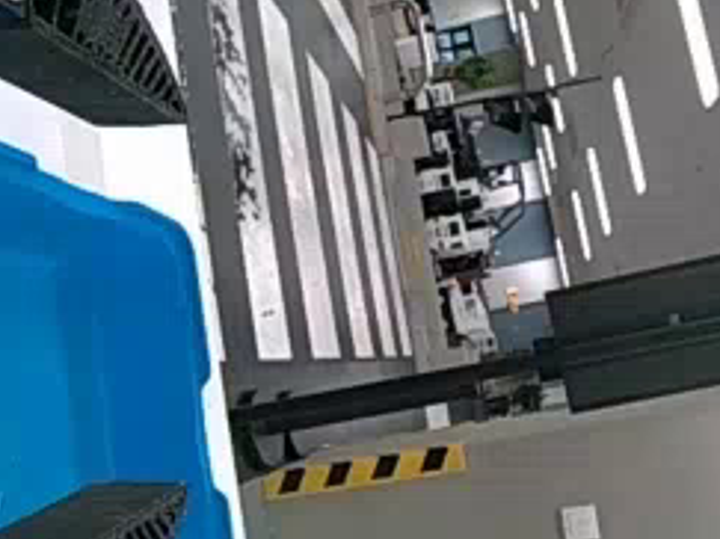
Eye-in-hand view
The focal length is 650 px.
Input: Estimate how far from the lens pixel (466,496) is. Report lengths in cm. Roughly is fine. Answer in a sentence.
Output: In this image, the depth of pixel (466,496) is roughly 233 cm.
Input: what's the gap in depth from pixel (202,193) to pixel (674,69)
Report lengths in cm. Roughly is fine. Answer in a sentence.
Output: Subtracting the depth of pixel (202,193) from that of pixel (674,69) gives 234 cm.
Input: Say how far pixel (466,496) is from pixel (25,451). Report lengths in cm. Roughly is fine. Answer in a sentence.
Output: The distance of pixel (466,496) from pixel (25,451) is about 214 cm.
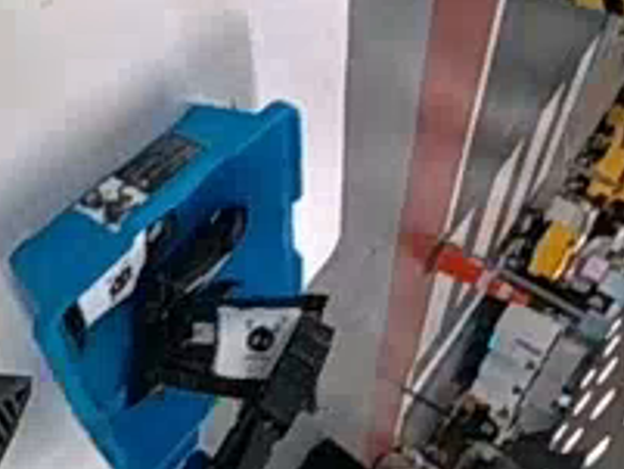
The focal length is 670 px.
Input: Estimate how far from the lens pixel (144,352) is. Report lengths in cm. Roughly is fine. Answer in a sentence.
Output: In this image, the depth of pixel (144,352) is roughly 54 cm.
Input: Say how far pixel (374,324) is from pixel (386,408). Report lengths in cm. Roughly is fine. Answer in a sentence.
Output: The distance of pixel (374,324) from pixel (386,408) is about 232 cm.
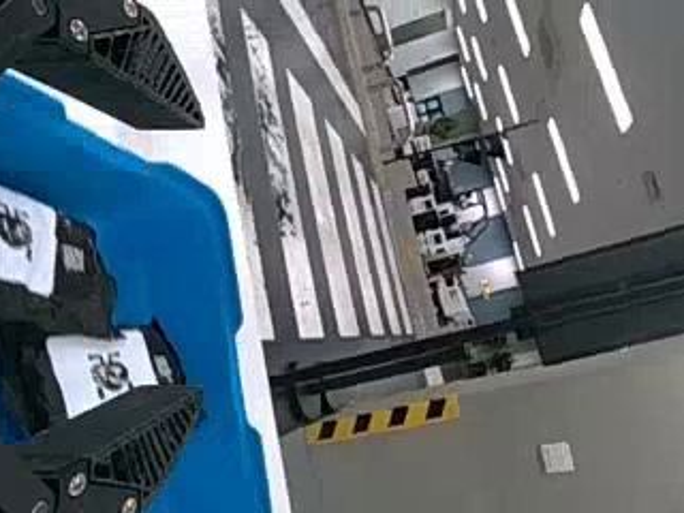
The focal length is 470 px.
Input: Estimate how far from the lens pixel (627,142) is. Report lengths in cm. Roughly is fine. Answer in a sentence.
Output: In this image, the depth of pixel (627,142) is roughly 412 cm.
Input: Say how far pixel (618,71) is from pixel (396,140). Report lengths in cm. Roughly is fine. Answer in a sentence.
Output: The distance of pixel (618,71) from pixel (396,140) is about 402 cm.
